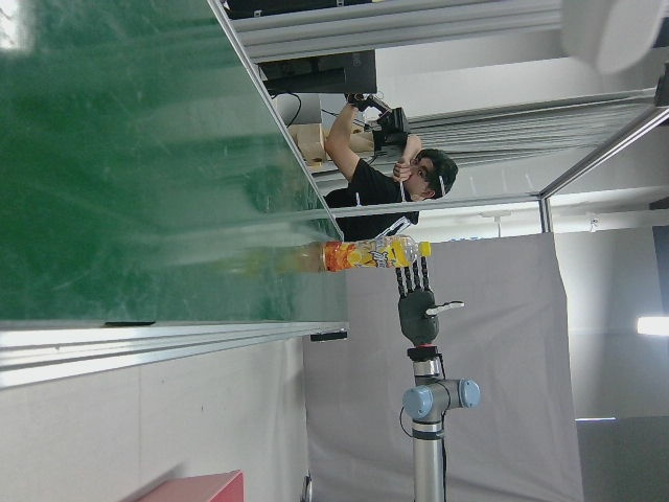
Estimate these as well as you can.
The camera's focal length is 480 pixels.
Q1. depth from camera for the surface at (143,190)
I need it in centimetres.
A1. ~24.2 cm.

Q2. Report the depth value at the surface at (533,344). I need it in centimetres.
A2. ~166.0 cm.

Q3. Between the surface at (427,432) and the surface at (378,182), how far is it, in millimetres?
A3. ~1067 mm.

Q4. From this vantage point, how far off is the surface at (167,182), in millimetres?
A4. ~271 mm.

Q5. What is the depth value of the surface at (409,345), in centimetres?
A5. ~169.2 cm.

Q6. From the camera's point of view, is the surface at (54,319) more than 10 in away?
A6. No.

